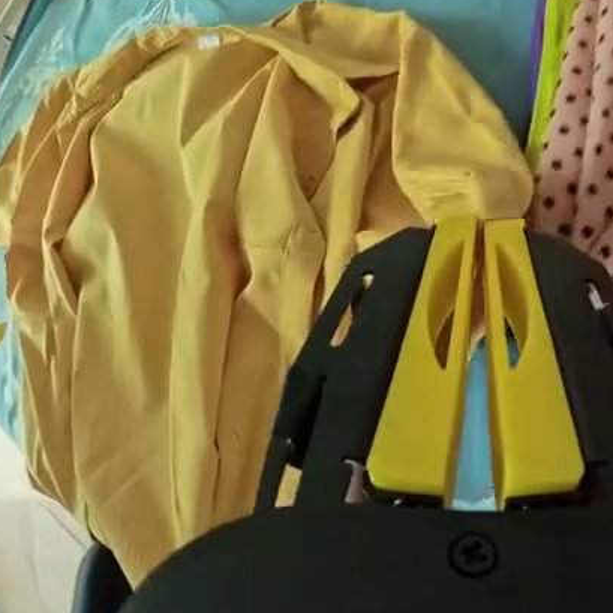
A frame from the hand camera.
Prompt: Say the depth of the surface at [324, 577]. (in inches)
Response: 2.0 inches

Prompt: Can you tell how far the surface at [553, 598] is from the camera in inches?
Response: 1.6 inches

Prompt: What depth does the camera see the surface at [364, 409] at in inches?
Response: 2.9 inches

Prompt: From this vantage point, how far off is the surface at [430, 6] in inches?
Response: 15.4 inches

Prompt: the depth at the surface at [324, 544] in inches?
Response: 2.1 inches

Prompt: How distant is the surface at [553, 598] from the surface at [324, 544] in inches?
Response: 1.2 inches

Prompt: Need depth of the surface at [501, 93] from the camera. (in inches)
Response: 13.7 inches

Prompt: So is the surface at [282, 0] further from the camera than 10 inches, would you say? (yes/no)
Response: yes

